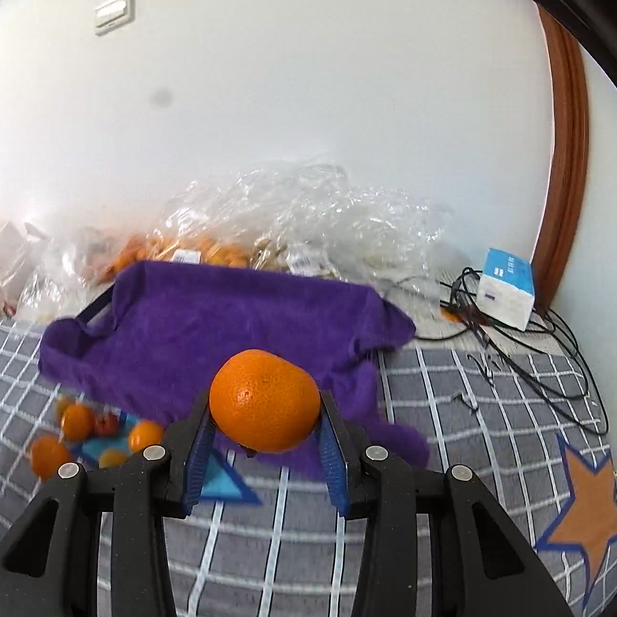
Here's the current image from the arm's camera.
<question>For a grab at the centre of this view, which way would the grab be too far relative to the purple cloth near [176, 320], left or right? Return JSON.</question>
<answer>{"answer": "right"}</answer>
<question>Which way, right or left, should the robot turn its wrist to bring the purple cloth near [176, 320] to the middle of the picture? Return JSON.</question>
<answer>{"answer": "left"}</answer>
